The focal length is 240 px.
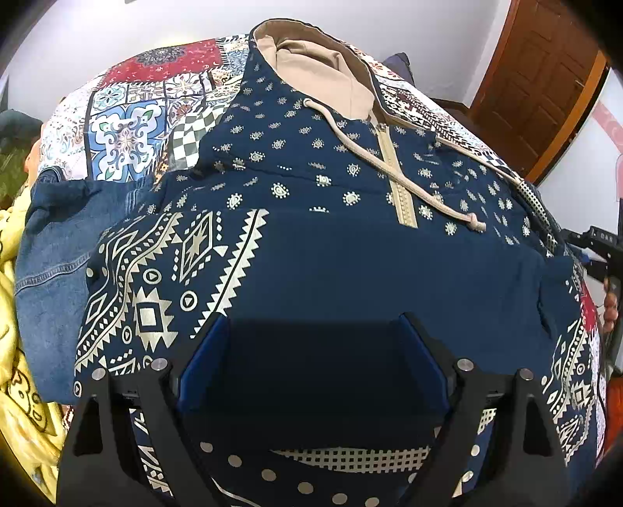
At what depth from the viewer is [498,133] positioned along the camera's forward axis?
49.56 inches

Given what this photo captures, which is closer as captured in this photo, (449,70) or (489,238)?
(489,238)

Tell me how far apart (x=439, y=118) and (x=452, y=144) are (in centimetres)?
20.4

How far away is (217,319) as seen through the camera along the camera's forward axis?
0.10 metres

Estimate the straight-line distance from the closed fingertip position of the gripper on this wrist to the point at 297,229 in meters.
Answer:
0.05

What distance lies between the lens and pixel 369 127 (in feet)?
0.61

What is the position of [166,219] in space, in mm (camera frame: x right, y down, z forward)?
(-100, -22, 141)

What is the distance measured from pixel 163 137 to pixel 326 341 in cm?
33.3

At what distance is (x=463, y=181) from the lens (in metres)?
0.18

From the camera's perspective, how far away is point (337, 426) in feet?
0.30

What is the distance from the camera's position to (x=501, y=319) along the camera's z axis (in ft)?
0.42

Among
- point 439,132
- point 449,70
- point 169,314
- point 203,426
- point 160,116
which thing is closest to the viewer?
point 203,426

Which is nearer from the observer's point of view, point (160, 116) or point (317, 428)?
point (317, 428)

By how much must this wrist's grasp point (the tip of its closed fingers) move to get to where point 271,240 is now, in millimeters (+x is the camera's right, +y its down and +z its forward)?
(-22, -41, 2)

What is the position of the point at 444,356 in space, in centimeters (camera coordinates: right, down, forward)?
(4.9, 3.8, 7.2)

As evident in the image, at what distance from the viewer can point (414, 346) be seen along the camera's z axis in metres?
0.09

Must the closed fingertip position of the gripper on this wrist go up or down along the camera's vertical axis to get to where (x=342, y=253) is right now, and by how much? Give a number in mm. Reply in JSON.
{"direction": "up", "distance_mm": 34}

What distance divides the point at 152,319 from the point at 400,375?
137 millimetres

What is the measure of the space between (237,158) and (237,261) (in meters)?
0.08

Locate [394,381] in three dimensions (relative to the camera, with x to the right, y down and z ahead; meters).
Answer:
(0.042, 0.067, 0.104)

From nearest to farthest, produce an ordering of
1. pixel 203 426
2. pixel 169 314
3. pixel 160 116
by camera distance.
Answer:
pixel 203 426 < pixel 169 314 < pixel 160 116

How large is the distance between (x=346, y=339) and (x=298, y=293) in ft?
0.11

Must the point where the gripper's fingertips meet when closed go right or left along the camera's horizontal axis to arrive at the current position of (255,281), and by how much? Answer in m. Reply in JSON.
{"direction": "left", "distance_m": 0.030}

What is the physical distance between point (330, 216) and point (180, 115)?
0.978 ft

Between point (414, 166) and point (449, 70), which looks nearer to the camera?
point (414, 166)

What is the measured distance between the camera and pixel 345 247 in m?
0.13

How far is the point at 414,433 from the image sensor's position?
8.7cm
